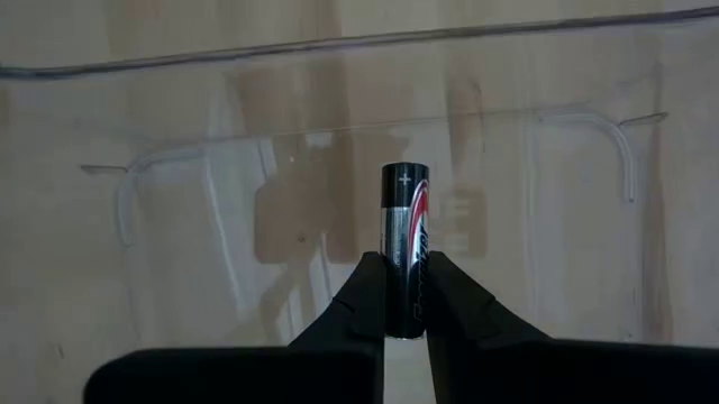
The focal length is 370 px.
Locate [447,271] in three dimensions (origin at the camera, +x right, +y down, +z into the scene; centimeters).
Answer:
(2.1, 1.6, 9.0)

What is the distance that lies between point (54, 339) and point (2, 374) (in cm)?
2.9

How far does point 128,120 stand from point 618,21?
211 millimetres

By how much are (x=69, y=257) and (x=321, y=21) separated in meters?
0.152

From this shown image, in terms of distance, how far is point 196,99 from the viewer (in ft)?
0.506

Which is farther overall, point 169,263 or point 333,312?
point 169,263

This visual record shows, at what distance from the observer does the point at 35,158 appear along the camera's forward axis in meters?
0.157

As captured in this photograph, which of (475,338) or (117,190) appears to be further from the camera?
(117,190)

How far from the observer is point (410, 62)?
0.502 ft

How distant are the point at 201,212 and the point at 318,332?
0.119m

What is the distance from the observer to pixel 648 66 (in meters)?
0.154

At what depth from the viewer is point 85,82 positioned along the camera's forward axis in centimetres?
15.3

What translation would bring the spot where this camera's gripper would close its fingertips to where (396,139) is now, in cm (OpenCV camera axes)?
(0.3, -4.6, 4.8)

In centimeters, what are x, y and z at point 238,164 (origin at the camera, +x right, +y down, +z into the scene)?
(-5.4, -1.7, 15.8)

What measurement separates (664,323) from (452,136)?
0.434ft

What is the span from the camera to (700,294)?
0.166 m

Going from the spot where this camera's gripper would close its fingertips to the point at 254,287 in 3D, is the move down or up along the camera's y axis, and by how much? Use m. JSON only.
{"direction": "down", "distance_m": 0.019}

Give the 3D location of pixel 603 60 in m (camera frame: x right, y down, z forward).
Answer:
(0.102, -0.061, 0.154)

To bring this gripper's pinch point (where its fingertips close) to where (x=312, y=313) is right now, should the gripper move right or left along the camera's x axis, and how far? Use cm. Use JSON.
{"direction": "left", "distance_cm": 3.4}

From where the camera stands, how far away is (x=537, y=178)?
0.159 m

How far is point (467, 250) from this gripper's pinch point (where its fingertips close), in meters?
0.064

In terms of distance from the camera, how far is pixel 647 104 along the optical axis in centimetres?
15.6

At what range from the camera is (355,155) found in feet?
0.517

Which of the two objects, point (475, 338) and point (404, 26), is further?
point (404, 26)

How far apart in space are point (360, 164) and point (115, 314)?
0.429ft
